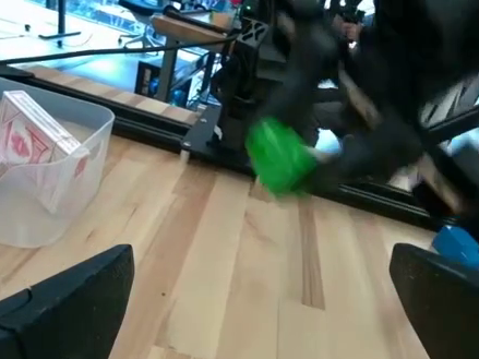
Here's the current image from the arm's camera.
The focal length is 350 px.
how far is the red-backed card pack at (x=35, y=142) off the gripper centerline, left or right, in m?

left by 0.182 m

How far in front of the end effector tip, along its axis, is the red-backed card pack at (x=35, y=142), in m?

about 0.202 m

